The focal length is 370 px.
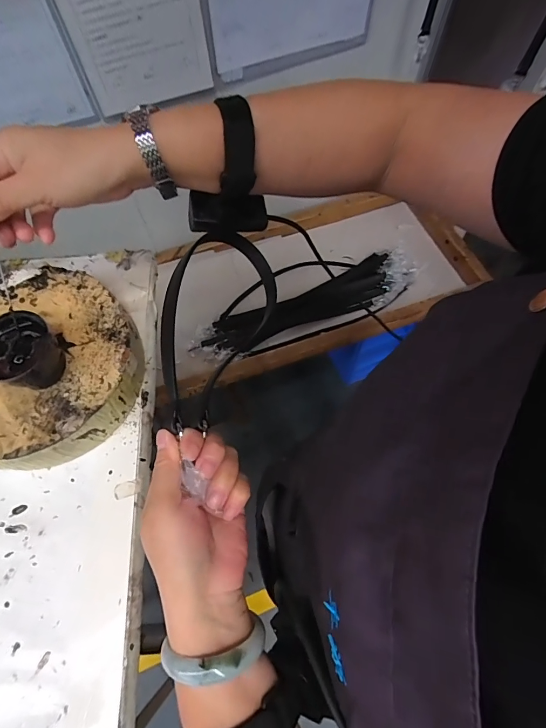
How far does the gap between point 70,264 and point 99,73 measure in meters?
0.397

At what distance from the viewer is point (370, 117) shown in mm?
290

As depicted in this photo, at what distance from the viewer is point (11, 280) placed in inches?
14.81

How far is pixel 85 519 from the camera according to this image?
0.332 meters

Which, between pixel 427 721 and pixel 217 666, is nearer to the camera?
pixel 427 721

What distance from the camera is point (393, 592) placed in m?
0.157

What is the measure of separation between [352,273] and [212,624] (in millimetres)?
889

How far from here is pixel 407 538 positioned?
158mm

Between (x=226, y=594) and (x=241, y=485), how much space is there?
6.7 cm

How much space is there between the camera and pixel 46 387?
1.081 ft

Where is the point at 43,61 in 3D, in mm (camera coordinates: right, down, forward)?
(-361, -472, 586)

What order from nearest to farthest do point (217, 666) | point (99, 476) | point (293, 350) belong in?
point (217, 666)
point (99, 476)
point (293, 350)

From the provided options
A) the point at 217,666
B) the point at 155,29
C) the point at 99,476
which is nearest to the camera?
the point at 217,666

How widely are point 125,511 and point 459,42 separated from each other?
1.324 meters

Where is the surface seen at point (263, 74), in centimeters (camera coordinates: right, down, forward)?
(-2.0, -54.6, 72.6)

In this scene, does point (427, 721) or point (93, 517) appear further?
point (93, 517)

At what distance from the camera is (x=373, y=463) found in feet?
0.659

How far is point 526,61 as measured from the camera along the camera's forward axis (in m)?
0.609

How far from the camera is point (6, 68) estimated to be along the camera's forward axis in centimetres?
57.2

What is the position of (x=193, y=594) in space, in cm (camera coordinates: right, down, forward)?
(-4.8, 13.8, 21.6)

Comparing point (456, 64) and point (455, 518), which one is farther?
point (456, 64)

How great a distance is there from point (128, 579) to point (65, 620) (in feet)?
0.190

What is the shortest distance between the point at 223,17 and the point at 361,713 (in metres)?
0.877
